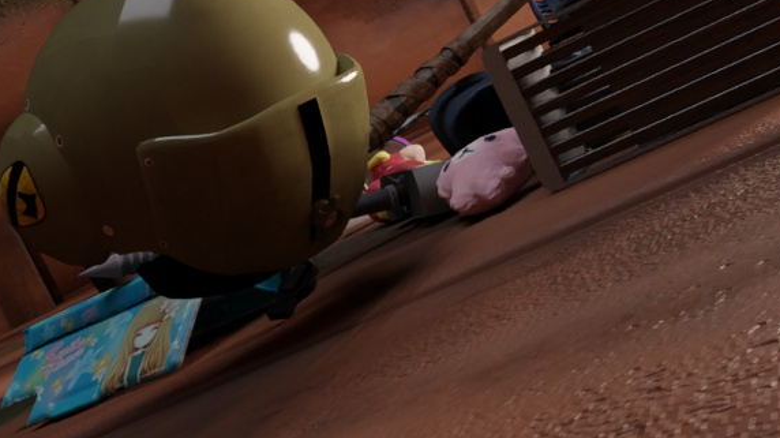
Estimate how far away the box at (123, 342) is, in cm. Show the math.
Opposite edges: (1, 402), (280, 282)
Real size ≈ 25.1 cm
Apparent size = √((280 - 1)² + (402 - 282)²) = 304 px
Focal length ≈ 1250 px
Depth = focal length × real size / apparent size = 1250 × 25.1 / 304 = 103.2 cm
